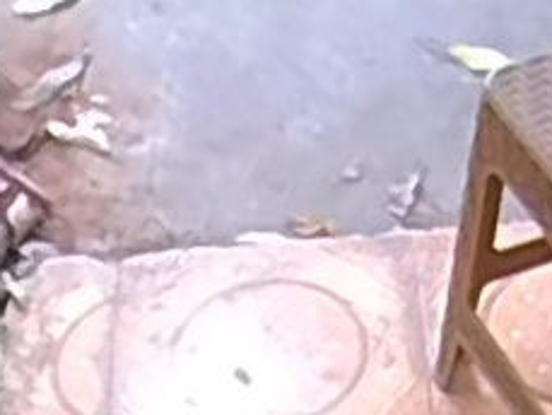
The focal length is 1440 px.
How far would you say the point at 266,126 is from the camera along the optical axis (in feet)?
7.009

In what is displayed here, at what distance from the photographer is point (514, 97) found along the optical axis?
1.397m

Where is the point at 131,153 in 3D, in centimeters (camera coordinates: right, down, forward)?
(-21.5, -8.0, 214.1)

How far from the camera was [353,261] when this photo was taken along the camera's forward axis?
188.2cm

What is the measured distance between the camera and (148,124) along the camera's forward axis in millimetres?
2194

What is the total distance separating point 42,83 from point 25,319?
0.532 m

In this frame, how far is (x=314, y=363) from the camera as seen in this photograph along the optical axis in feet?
5.836

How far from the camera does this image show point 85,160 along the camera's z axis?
6.982ft

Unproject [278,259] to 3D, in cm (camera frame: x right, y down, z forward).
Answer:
(0.3, 6.9, 190.9)

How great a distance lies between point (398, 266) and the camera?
1871 mm

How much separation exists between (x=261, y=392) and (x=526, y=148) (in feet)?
1.785

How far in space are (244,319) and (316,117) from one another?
43.2 centimetres

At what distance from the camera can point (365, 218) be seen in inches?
78.40

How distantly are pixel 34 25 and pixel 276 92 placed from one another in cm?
46.6

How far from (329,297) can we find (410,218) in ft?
0.645

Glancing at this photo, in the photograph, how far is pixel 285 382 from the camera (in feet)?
5.782

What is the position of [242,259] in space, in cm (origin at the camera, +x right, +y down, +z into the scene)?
(-4.5, 6.9, 192.1)
